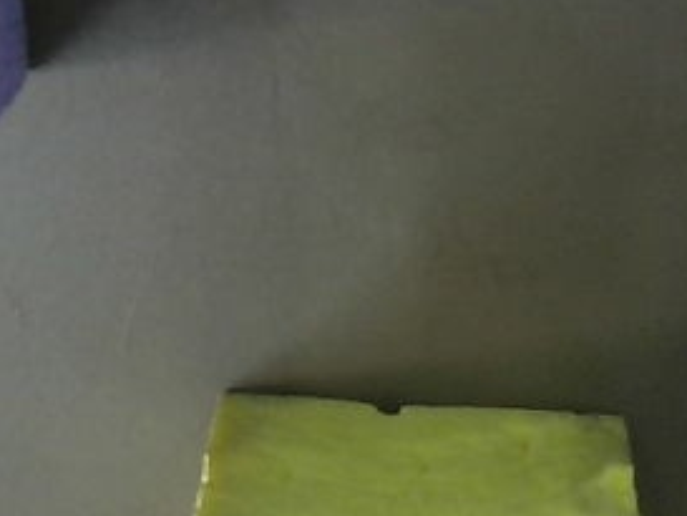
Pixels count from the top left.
Please tell me the depth of the point at (x=456, y=89) as seen from the camera.
A) 15.5 centimetres
B) 10.0 centimetres
A) 15.5 centimetres
Which is farther away in this picture, the point at (x=56, y=315) or the point at (x=303, y=13)?
A) the point at (x=56, y=315)
B) the point at (x=303, y=13)
A) the point at (x=56, y=315)
Which is farther from the spot the photo was taken from, the point at (x=577, y=205) or the point at (x=142, y=456)?
A) the point at (x=577, y=205)
B) the point at (x=142, y=456)
B) the point at (x=142, y=456)
How far does the camera sit from the point at (x=476, y=285)?
A) 8.2 centimetres
B) 16.8 centimetres
C) 2.0 centimetres
D) 4.0 centimetres
B) 16.8 centimetres
How far into the scene is the point at (x=436, y=358), counting from the camera?
A) 17.4 centimetres
B) 28.8 centimetres
A) 17.4 centimetres
What's the distance between the point at (x=56, y=315) and the point at (x=577, y=205)?
A) 7.9 centimetres
B) 3.5 centimetres
C) 2.3 centimetres
D) 5.2 centimetres
A) 7.9 centimetres
Can you estimate how far the point at (x=456, y=89) is from the point at (x=142, y=456)?
A) 5.3 centimetres
B) 17.9 centimetres
C) 11.9 centimetres
D) 7.9 centimetres
D) 7.9 centimetres
The point at (x=303, y=13) and the point at (x=436, y=358): distance?
A) 5.5 centimetres
B) 11.3 centimetres
C) 23.6 centimetres
A) 5.5 centimetres
